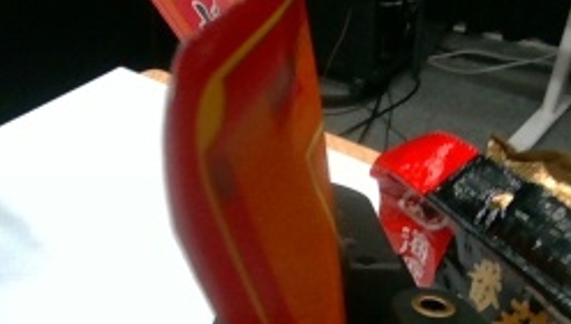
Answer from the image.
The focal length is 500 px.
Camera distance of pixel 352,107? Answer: ~188.2 centimetres
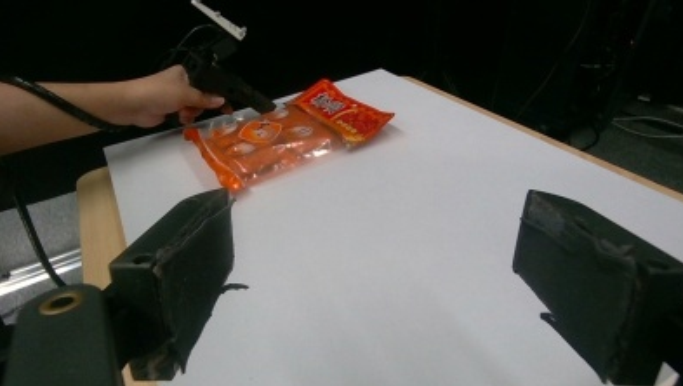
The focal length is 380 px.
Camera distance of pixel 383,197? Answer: ~41.9 centimetres
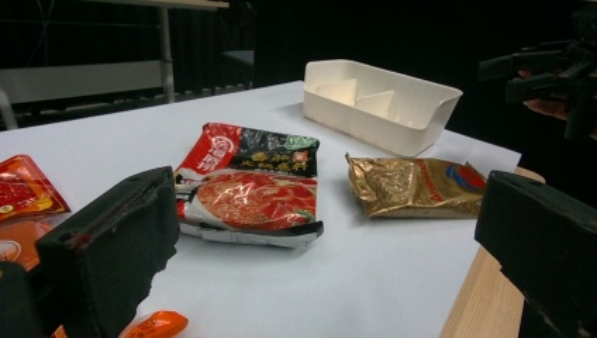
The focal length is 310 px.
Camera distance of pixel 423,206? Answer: ~31.3 centimetres
